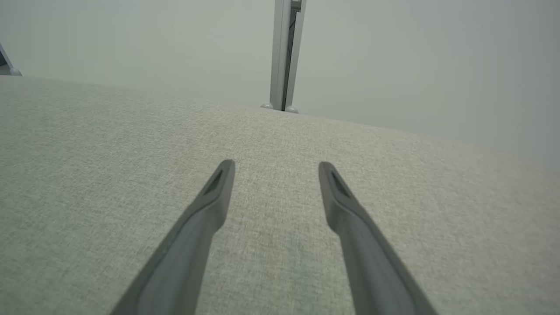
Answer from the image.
Camera-to-grey post at pixel (282, 53) range? Use a full sentence.
Along the camera's viewing axis, the grey post at pixel (282, 53) is 525 mm out.
How far does the grey post at pixel (282, 53) sit from the spot at (290, 240)? Use a full sentence.
The spot at (290, 240) and the grey post at pixel (282, 53) are 496 mm apart.
What's the straight distance from the spot at (458, 34) over to the spot at (384, 192)? Use a full sentence.
A straight line from the spot at (458, 34) to the spot at (384, 192) would be 466 mm long.
If I'm looking through this camera, how far away is the spot at (320, 274)? Use a full sentence.
The distance between the lens and the spot at (320, 274) is 118 mm.
The spot at (290, 240) — depth? Use a full sentence.
The camera's distance to the spot at (290, 240) comes out to 133 mm.
How far does the spot at (381, 94) sit from the spot at (320, 274)? Use a full sentence.
The Euclidean distance from the spot at (320, 274) to the spot at (381, 94) measures 515 mm.
Depth to the spot at (458, 34), please. Use a full sentence.
The spot at (458, 34) has a depth from the camera of 424 mm.
